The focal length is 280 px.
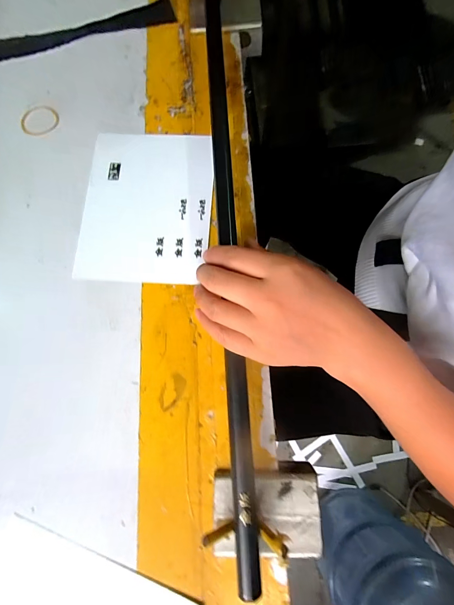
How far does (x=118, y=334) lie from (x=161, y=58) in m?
0.315

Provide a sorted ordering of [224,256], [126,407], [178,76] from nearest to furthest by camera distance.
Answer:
1. [224,256]
2. [126,407]
3. [178,76]

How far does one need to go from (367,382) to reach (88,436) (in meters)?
0.228

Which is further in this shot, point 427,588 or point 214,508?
point 427,588

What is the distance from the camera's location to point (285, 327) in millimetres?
191

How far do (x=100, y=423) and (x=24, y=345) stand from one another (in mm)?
101

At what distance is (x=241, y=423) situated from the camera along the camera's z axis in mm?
232

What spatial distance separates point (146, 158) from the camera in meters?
0.297

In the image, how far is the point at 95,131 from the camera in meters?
0.305

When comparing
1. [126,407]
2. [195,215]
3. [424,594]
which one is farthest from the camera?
[424,594]

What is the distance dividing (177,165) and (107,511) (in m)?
0.319

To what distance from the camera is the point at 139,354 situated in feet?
0.832

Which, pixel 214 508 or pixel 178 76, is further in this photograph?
pixel 178 76

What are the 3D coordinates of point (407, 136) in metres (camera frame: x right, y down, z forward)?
(0.688, -0.631, 1.076)

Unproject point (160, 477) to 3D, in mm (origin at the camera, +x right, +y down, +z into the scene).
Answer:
(-54, 142, 230)

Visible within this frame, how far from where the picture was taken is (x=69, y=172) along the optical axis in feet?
0.970

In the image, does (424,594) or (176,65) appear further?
(424,594)

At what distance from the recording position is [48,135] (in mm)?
307

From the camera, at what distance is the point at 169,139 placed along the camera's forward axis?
30.4cm

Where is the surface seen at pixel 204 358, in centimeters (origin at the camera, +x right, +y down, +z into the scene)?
(-2.0, 4.9, 25.1)

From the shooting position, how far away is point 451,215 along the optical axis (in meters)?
0.264

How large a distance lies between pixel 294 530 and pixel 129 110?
0.430 metres

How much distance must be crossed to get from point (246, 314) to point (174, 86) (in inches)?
11.23
